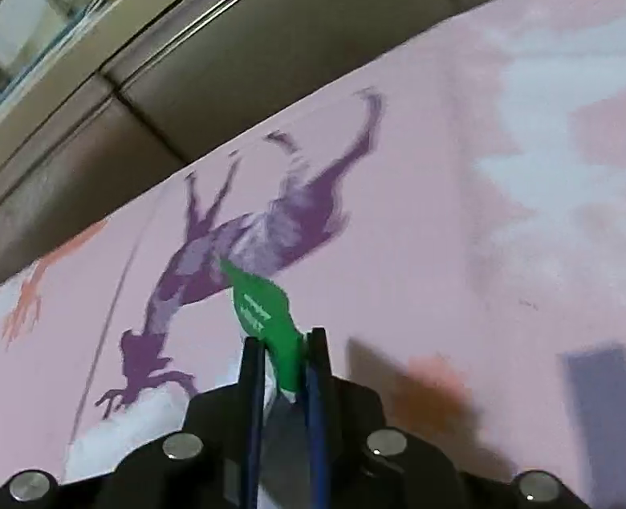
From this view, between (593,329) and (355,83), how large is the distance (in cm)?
24.1

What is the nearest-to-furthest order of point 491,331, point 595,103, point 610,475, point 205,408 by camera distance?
1. point 205,408
2. point 610,475
3. point 491,331
4. point 595,103

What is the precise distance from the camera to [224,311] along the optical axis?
27.5 centimetres

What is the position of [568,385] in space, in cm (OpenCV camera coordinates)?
(8.8, 4.5, 14.9)

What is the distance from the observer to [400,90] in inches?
11.56

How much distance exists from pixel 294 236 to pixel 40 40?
93.2cm

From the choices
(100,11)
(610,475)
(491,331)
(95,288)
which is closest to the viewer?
(610,475)

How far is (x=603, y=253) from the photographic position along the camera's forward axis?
16.5 centimetres

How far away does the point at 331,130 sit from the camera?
1.030 ft

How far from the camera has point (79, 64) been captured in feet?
1.587

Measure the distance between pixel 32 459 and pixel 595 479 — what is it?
0.359 meters

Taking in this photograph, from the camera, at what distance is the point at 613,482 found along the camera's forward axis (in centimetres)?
12.3

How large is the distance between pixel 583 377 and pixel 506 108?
0.144 metres

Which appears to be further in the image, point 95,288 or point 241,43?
point 241,43

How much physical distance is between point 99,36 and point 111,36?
0.52 inches

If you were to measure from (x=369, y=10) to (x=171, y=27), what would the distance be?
9.07 inches

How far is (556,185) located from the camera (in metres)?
0.193

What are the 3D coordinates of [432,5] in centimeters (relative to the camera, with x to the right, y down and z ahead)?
(15.1, -30.2, 53.8)

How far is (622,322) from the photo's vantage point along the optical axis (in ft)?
0.486

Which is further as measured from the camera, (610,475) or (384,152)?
(384,152)

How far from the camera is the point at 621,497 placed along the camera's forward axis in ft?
0.389

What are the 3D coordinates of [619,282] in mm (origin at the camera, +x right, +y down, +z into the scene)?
(112, 11, 156)
